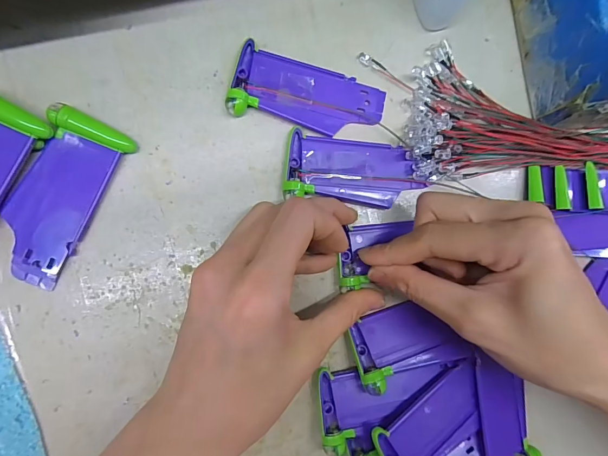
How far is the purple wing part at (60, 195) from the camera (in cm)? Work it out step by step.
Opposite edges: (99, 119), (13, 275)
Actual size ≈ 9.3 cm
Size in pixels = sqrt((99 - 13)^2 + (275 - 119)^2) = 178 px
Focal length ≈ 350 px
Distance from the camera = focal length * actual size / size in pixels = 350 * 9.3 / 178 = 18.3 cm
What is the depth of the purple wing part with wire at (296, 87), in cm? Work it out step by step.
Opposite edges: (235, 67), (380, 122)
Actual size ≈ 9.1 cm
Size in pixels = sqrt((380 - 235)^2 + (122 - 67)^2) = 155 px
Distance from the camera = focal length * actual size / size in pixels = 350 * 9.1 / 155 = 20.5 cm
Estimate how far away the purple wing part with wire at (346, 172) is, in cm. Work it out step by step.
Opposite edges: (286, 163), (428, 184)
Actual size ≈ 8.5 cm
Size in pixels = sqrt((428 - 286)^2 + (184 - 163)^2) = 144 px
Distance from the camera = focal length * actual size / size in pixels = 350 * 8.5 / 144 = 20.7 cm
